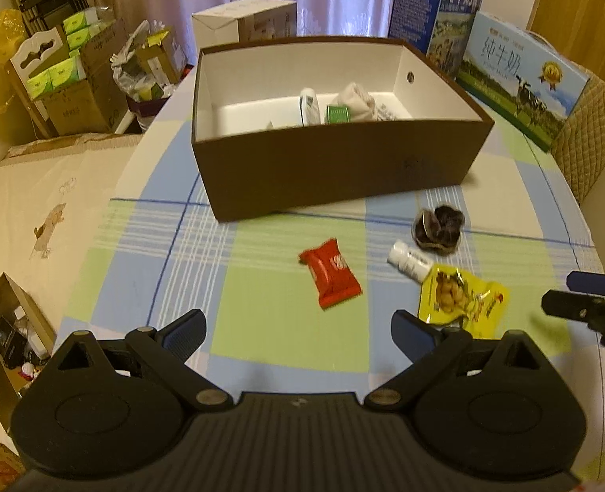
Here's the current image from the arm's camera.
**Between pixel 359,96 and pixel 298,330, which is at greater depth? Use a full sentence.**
Out of pixel 359,96 and pixel 298,330, the one further from the camera is pixel 359,96.

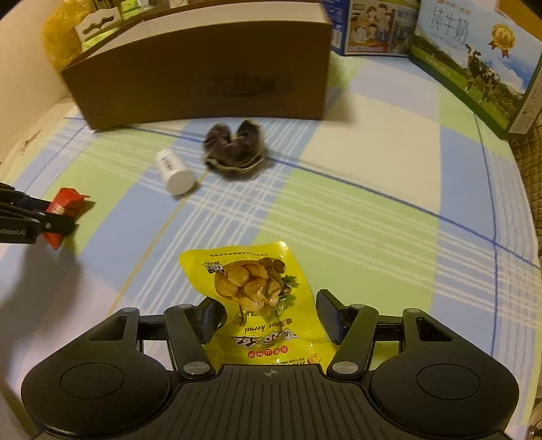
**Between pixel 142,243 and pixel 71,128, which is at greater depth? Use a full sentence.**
Out of pixel 142,243 and pixel 71,128, the one further from the camera is pixel 71,128.

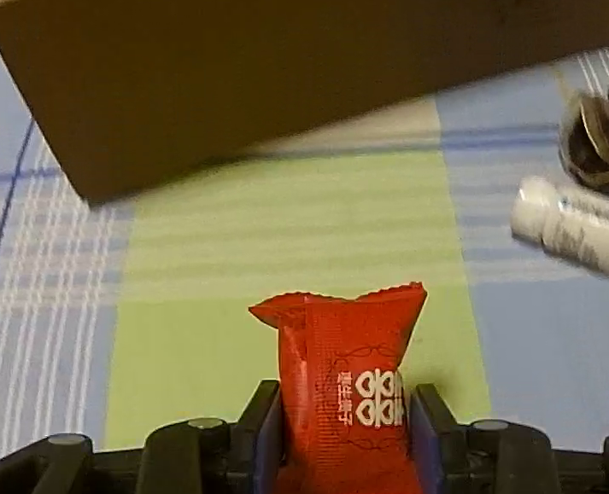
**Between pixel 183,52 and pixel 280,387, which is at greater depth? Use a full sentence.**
Out of pixel 183,52 and pixel 280,387, the one further from the camera is pixel 183,52.

